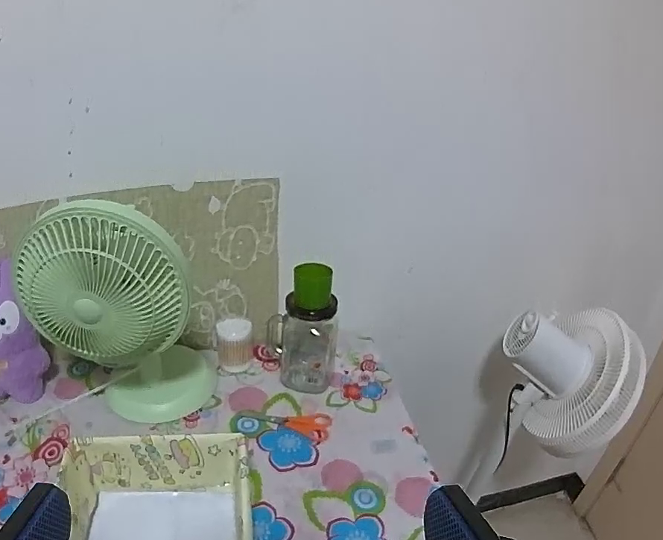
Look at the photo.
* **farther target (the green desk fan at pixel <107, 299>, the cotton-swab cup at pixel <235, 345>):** the cotton-swab cup
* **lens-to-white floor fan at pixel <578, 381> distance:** 728 millimeters
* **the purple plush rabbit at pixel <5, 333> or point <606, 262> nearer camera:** the purple plush rabbit at pixel <5, 333>
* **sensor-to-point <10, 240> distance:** 585 millimeters
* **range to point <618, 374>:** 662 millimeters
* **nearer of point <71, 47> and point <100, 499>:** point <100, 499>
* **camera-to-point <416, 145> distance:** 699 millimeters
